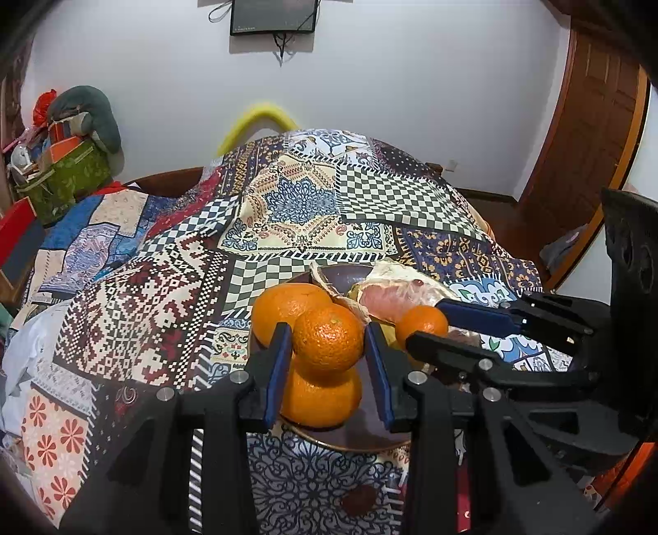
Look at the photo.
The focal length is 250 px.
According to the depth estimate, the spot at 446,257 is 32.7 cm from the camera.
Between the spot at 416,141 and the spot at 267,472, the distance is 167.4 cm.
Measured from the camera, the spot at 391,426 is 6.5 cm away.
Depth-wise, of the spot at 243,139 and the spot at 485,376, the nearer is the spot at 485,376.
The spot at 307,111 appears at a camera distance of 116.5 cm.
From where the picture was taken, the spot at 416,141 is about 139.4 cm away.
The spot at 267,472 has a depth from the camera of 13.2 cm.
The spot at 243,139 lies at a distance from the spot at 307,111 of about 37.5 cm.
